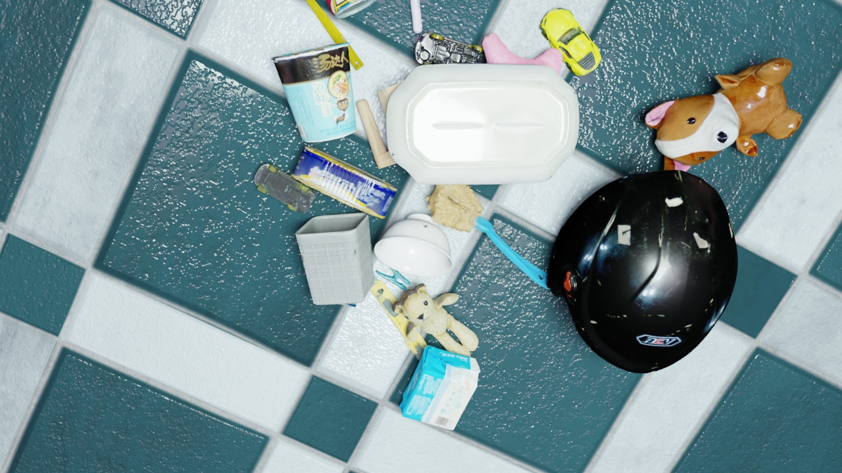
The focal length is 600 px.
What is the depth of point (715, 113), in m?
0.793
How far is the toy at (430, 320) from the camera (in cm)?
92.9
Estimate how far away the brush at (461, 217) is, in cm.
90.9
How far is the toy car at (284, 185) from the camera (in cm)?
88.7
